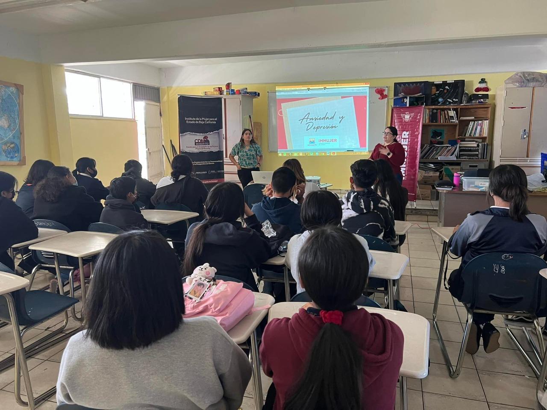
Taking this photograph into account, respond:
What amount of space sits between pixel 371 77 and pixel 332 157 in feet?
5.28

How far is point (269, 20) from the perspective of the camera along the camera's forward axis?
422cm

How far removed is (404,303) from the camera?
296 cm

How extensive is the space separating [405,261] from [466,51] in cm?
605

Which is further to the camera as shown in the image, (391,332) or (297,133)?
(297,133)

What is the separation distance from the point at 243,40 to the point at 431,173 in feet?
13.7

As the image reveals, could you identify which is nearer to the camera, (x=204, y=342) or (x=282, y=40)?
(x=204, y=342)

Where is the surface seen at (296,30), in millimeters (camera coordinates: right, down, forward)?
(250, -1906, 4164)

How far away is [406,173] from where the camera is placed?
661 centimetres

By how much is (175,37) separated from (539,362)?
182 inches

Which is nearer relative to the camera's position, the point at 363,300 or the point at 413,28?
the point at 363,300

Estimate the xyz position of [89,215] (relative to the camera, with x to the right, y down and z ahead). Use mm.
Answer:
(-1474, 88, 3055)

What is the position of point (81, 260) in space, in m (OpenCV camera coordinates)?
(-1.12, 0.32, 2.22)

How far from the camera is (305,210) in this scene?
184 centimetres

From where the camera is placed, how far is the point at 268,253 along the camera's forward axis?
196cm

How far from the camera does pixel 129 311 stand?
85 cm

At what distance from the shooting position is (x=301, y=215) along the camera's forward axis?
1873mm

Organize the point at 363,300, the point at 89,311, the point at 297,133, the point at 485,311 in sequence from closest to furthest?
the point at 89,311
the point at 363,300
the point at 485,311
the point at 297,133

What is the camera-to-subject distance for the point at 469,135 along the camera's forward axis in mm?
6664

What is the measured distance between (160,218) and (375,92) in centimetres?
523

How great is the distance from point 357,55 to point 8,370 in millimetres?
6749

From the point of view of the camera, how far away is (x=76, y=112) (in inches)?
240

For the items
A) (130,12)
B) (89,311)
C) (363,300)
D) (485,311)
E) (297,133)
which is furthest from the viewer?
(297,133)
